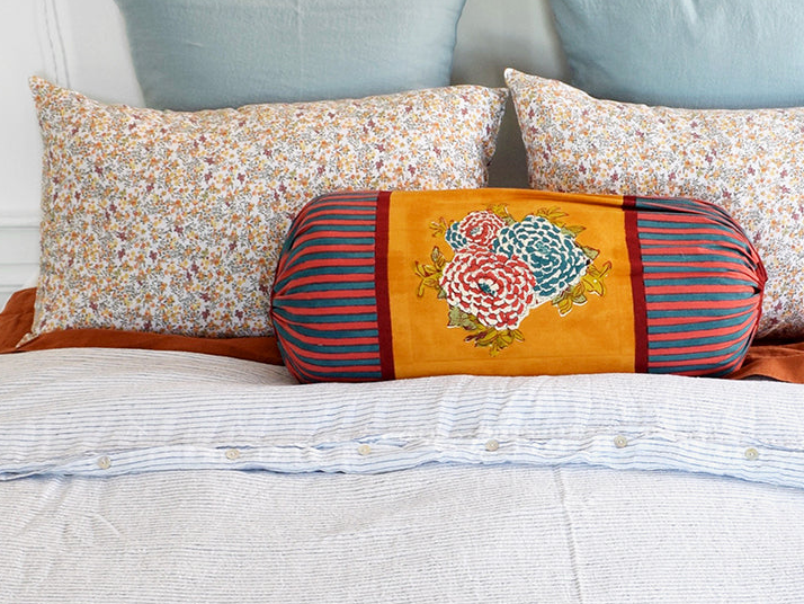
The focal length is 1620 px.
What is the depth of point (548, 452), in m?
1.971
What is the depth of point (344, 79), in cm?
259.8
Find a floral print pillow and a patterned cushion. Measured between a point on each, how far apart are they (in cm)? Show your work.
Floral print pillow: pixel (791, 195), depth ≈ 235.2 cm
Patterned cushion: pixel (510, 284), depth ≈ 217.9 cm
Offset in the image plane ≈ 42.9 cm
Depth offset = 235.2 − 217.9 = 17.3 cm
Total distance = √(offset in the image plane² + depth offset²) = √(42.9² + 17.3²) = 46.3 cm
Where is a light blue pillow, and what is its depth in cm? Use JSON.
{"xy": [718, 12], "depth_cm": 256.6}
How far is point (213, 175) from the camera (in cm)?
237.9
